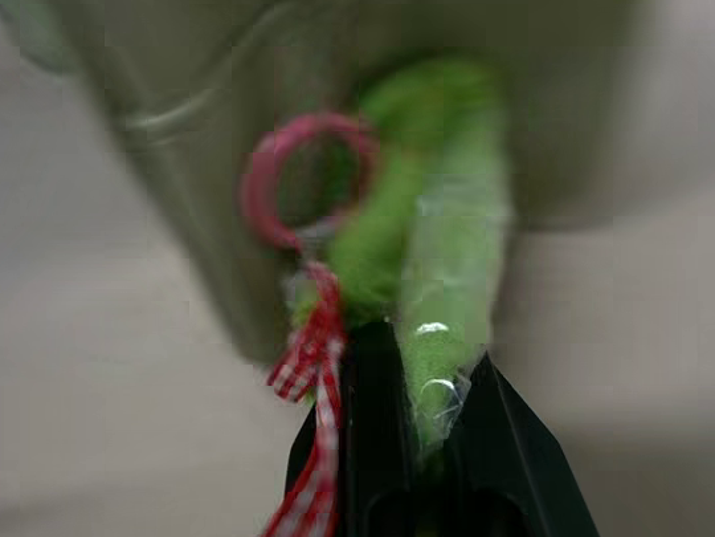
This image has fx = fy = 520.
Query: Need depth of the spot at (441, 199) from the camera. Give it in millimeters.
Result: 85
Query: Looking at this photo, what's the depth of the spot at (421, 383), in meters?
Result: 0.069
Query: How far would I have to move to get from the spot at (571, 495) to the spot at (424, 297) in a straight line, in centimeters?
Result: 3.1
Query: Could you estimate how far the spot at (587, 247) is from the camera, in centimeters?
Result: 13.3
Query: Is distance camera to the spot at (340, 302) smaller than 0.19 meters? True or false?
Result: true
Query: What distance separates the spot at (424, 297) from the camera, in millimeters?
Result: 76
